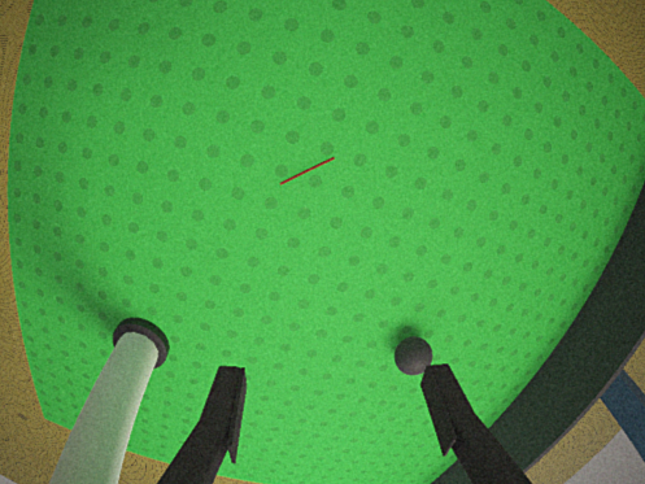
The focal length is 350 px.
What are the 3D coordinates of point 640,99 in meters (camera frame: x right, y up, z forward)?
(0.529, 0.239, 0.367)

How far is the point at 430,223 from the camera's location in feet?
1.387

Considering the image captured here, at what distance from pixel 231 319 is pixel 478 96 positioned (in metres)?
0.430

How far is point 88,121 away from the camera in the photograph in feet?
1.079

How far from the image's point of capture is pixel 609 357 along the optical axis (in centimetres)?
42.3

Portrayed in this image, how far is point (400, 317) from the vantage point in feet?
1.564

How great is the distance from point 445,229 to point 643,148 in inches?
16.67

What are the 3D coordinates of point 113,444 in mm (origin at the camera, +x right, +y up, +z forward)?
(-205, -201, 257)

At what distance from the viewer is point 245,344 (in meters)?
0.473

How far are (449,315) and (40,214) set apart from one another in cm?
60.8

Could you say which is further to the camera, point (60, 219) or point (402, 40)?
point (60, 219)

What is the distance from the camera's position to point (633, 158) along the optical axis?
408 millimetres

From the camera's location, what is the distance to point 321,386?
1.704 ft

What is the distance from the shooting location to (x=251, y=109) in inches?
13.78

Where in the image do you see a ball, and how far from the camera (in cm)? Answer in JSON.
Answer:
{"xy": [413, 356], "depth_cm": 44.6}

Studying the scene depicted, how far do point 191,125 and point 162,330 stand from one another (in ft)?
0.957

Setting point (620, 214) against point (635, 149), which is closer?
point (635, 149)

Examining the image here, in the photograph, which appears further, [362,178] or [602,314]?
[602,314]
